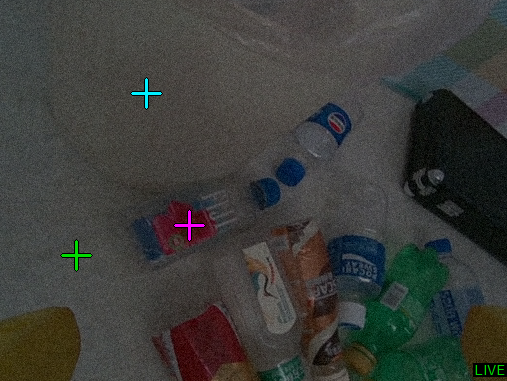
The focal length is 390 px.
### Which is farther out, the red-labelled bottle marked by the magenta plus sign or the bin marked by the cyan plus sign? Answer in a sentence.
Between the red-labelled bottle marked by the magenta plus sign and the bin marked by the cyan plus sign, the one lying at greater depth is the red-labelled bottle.

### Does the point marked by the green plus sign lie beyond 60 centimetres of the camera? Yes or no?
No.

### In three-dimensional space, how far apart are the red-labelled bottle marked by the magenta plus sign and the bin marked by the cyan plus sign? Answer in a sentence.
The distance from the red-labelled bottle marked by the magenta plus sign to the bin marked by the cyan plus sign is 12.5 centimetres.

